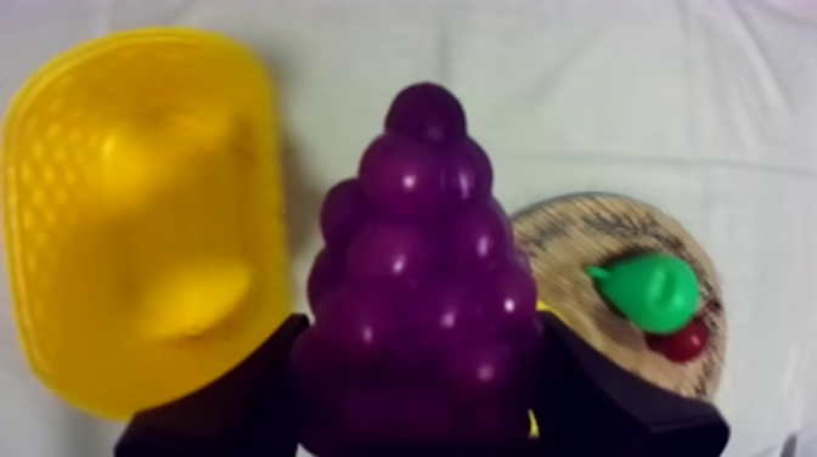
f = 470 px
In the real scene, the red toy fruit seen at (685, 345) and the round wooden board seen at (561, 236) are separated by 15.4 cm, point to point.
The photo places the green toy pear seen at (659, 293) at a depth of 32.8 cm.
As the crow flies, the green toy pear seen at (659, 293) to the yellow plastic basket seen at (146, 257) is 40.6 cm.
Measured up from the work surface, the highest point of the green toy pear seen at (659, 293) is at 6.5 cm.
